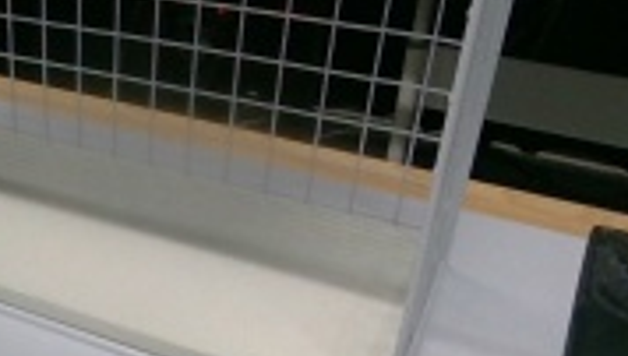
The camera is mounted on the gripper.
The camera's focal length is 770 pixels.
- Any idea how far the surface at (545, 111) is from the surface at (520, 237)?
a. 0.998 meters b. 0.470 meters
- a.
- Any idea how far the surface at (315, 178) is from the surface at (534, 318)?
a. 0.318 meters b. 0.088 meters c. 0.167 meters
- c.
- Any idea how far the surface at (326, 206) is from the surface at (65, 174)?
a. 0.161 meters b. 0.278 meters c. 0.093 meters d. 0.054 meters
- a.
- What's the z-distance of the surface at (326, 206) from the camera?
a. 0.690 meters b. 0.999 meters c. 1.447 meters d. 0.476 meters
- d.
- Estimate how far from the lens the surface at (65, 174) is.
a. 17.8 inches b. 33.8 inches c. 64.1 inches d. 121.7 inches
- a.
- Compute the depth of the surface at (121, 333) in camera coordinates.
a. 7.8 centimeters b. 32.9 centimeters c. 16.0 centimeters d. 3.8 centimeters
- b.
